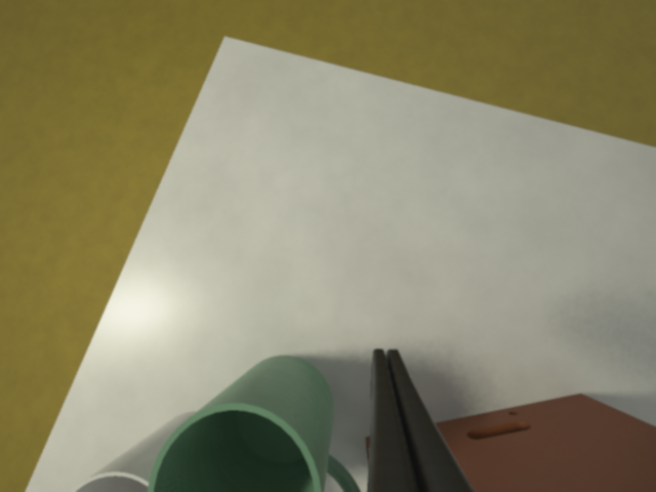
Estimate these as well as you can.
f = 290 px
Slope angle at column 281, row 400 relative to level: 90°
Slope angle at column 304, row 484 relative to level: 90°
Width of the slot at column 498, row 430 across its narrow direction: 1.2 centimetres
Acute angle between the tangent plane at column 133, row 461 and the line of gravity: 1°
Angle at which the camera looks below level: 80°
